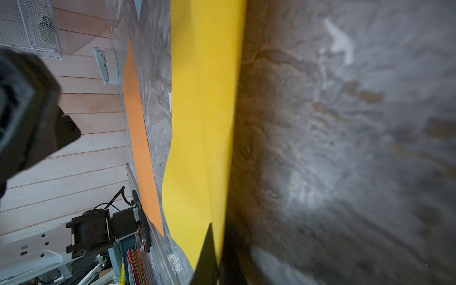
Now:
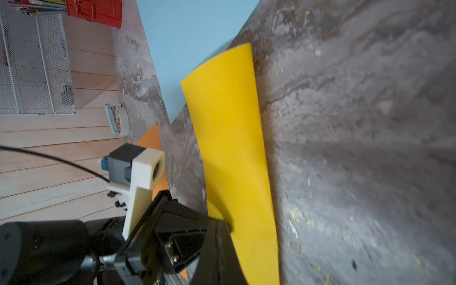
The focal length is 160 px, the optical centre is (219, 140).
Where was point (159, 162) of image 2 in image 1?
moved
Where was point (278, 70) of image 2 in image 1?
out of view
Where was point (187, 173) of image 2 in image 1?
[155, 83]
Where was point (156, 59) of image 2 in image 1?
out of view
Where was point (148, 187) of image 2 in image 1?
moved
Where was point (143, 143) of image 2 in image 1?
[126, 81]
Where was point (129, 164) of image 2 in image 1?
moved
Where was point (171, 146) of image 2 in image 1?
[141, 56]
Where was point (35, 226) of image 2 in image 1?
moved
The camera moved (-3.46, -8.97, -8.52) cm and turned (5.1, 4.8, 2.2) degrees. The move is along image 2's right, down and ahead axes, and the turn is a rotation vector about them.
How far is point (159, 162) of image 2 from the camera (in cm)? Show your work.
In image 1: it moved, so can't triangulate
Estimated depth: about 16.8 cm
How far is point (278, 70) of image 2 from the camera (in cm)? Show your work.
In image 1: out of view, so can't triangulate
Estimated depth: about 12.3 cm
